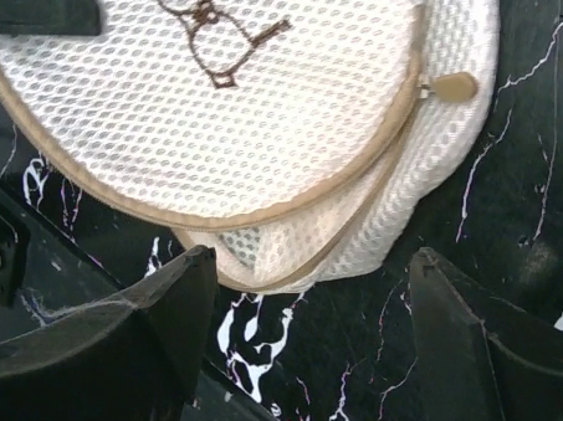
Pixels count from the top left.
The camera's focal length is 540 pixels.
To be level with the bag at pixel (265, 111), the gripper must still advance 2.8 inches.
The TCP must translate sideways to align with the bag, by 0.7 inches left.
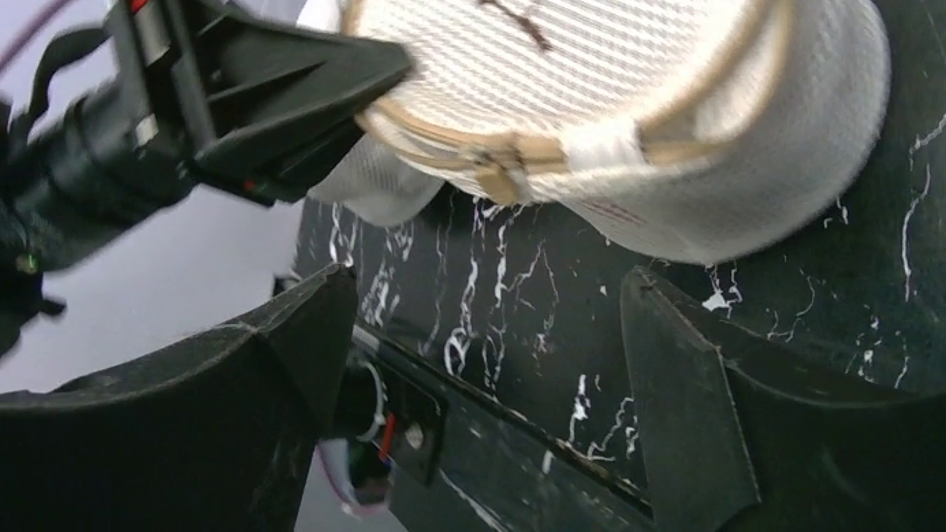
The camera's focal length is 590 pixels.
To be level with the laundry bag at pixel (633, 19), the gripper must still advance 3.4 inches.
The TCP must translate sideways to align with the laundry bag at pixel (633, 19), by 1.8 inches right.
